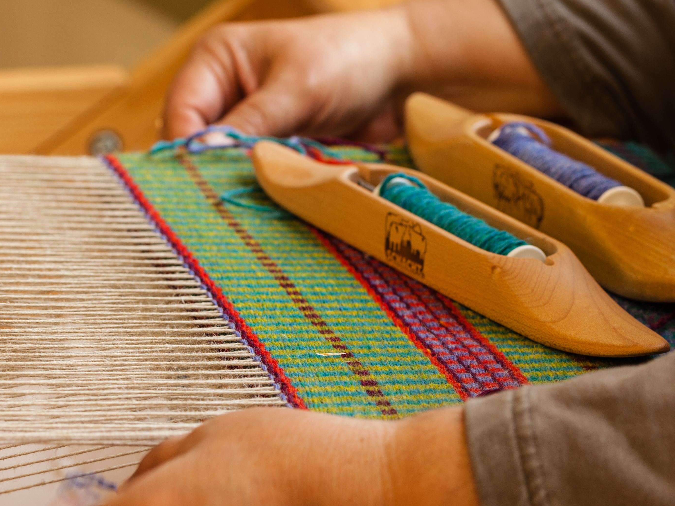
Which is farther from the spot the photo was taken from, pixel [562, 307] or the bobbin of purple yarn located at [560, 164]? bobbin of purple yarn located at [560, 164]
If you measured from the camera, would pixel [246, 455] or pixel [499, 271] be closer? pixel [246, 455]
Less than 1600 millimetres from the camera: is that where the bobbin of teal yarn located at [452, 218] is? Yes
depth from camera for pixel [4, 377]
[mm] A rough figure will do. 561
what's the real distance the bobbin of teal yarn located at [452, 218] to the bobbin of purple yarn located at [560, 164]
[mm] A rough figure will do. 79
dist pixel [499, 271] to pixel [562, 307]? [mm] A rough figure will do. 31
